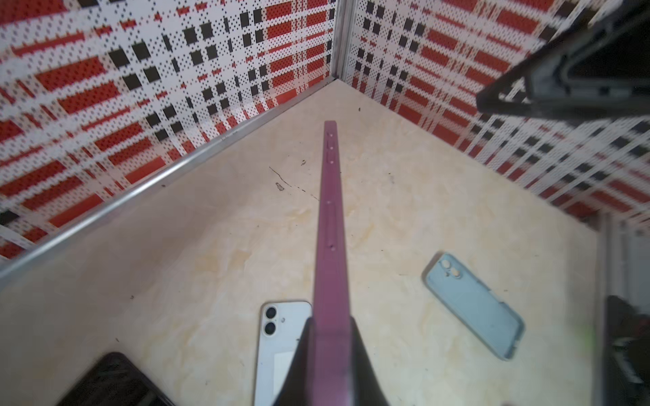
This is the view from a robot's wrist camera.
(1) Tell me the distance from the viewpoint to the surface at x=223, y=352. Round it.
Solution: 12 in
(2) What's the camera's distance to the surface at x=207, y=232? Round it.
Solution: 15 in
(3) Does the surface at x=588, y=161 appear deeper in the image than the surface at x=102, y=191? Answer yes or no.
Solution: Yes
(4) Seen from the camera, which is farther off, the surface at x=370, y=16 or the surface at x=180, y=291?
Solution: The surface at x=370, y=16
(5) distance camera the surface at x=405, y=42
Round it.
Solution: 22 in
